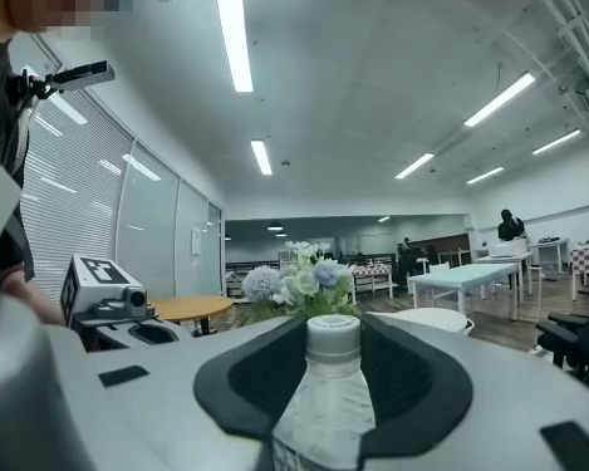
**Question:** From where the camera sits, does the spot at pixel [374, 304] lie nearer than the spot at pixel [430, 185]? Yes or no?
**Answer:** Yes

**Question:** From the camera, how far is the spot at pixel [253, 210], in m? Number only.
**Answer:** 5.20

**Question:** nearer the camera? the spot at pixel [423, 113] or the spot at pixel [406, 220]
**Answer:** spot at pixel [423, 113]

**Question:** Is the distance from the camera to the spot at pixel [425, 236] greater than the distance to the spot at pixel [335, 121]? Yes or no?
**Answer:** Yes

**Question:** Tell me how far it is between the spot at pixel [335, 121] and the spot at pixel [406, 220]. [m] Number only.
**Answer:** 3.90

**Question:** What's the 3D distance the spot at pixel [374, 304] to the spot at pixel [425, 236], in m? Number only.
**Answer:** 3.29

